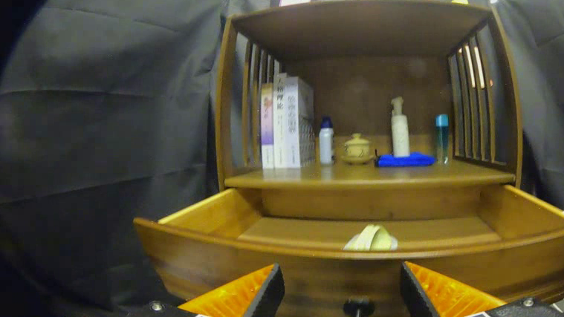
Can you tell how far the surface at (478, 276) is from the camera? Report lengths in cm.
The surface at (478, 276) appears at a camera distance of 13.0 cm.

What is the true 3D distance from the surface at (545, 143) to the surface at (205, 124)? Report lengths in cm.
The real-world distance between the surface at (545, 143) and the surface at (205, 124) is approximately 163.6 cm.

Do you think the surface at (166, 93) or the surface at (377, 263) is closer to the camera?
Of the surface at (166, 93) and the surface at (377, 263), the shallower in depth is the surface at (377, 263).

